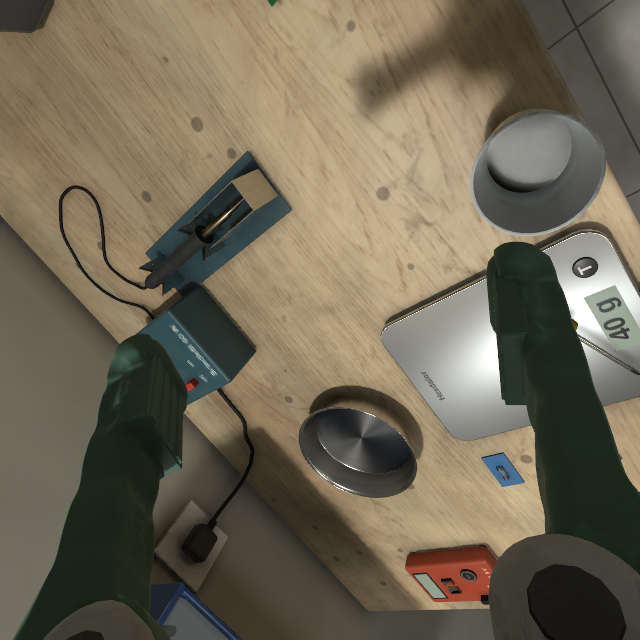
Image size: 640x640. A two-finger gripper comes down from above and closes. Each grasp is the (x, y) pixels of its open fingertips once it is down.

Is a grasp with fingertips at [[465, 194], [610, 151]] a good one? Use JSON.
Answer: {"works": true}

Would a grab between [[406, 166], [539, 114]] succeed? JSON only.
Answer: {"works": false, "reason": "finger_hits_object"}

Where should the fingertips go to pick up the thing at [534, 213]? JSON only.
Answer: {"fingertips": [[465, 192], [609, 138]]}

